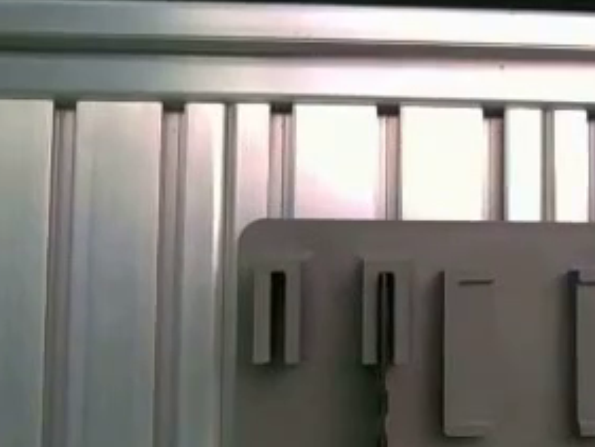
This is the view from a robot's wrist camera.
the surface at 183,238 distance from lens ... 315 millimeters
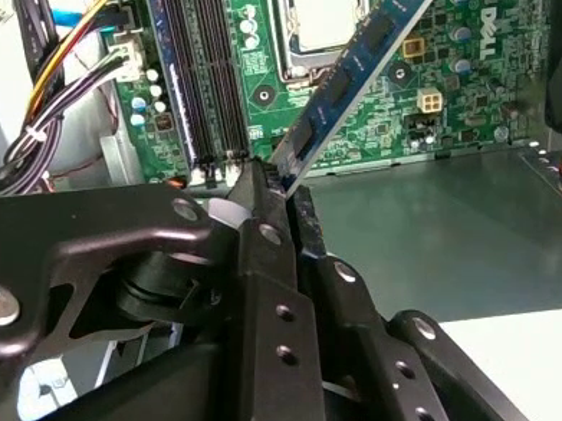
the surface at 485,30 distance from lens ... 313 millimeters
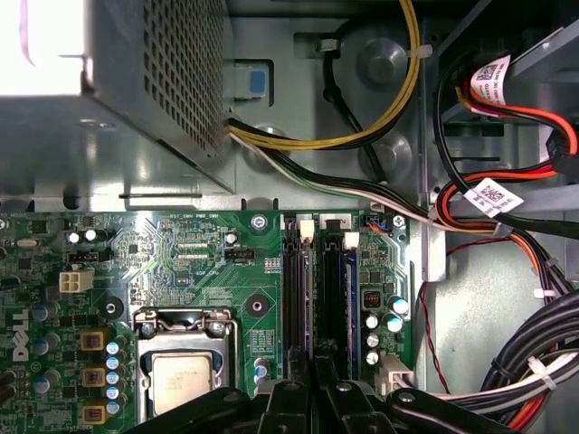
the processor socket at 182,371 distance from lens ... 178 millimeters
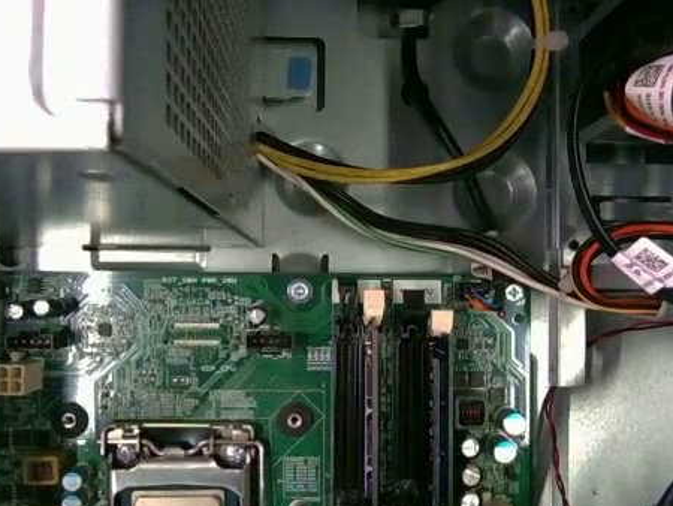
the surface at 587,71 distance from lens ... 165 millimeters
